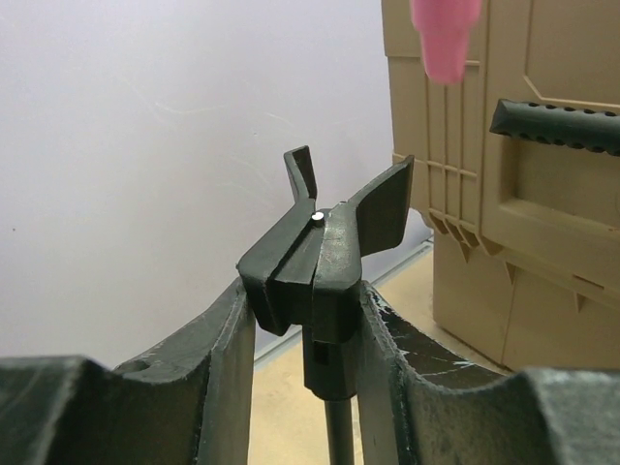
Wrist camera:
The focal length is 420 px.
> Sorting detections by x descending, would the pink handle @ (444, 18) come before or after an object sitting exactly at the image centre?
before
> If every pixel's y were replaced by height minus y, which side would the pink handle @ (444, 18) land on, right or left?
right
